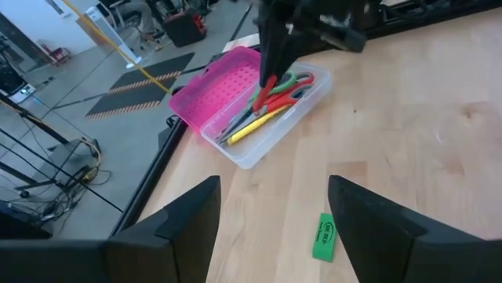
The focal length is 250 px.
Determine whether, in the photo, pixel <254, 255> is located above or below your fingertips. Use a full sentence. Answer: Pixel <254, 255> appears below the fingertips in the photo.
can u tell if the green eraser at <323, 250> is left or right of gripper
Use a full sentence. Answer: To grasp the green eraser at <323, 250>, the jaws have to slide right.
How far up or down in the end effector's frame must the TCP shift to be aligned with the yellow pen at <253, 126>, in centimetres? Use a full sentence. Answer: In the gripper's own frame, the vertical correction needed to align with the yellow pen at <253, 126> is 6.3 centimeters down.
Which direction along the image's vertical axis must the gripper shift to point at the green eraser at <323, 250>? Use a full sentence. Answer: Per the wrist feed, pointing the jaws at the green eraser at <323, 250> needs a move down.
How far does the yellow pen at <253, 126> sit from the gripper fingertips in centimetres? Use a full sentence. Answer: Measured at the fingertips, my distance to the yellow pen at <253, 126> is 32.3 centimeters.
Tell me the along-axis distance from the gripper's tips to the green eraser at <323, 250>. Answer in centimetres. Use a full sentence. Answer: The along-axis distance from the fingertips to the green eraser at <323, 250> works out to 11.1 centimeters.
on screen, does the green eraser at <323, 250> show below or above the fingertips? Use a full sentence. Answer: In the picture, the green eraser at <323, 250> is below the fingertips.
